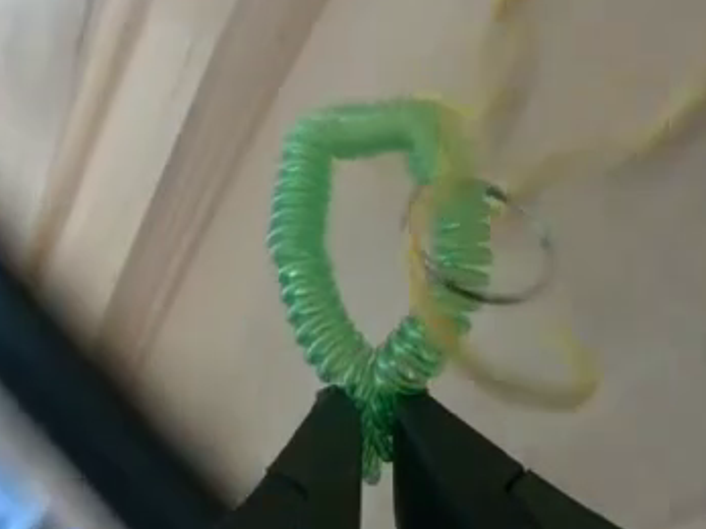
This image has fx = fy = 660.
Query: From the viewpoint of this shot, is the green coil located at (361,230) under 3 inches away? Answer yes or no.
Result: no
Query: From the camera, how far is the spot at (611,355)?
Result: 6 inches
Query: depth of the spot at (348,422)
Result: 4 inches
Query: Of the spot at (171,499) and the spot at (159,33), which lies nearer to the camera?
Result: the spot at (159,33)
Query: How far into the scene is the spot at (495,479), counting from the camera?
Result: 3 inches
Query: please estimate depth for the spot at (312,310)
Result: 4 inches
